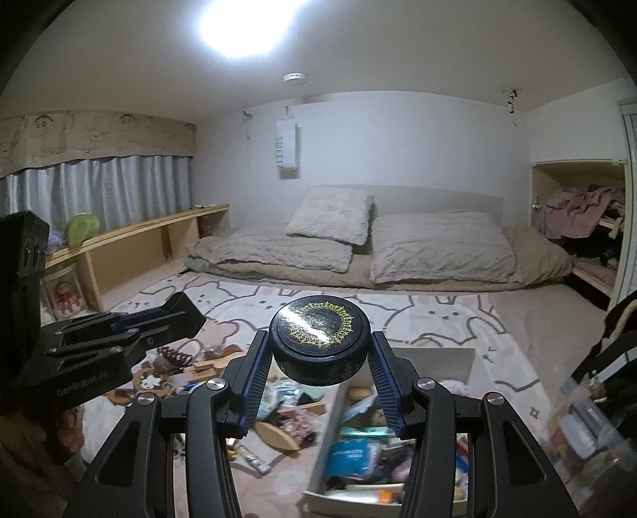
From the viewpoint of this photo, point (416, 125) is 44 inches away.
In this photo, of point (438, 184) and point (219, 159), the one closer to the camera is point (438, 184).
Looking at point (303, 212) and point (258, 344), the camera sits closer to point (258, 344).
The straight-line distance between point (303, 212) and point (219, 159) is 31 inches.
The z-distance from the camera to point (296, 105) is 47 inches.
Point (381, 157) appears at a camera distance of 48 inches.
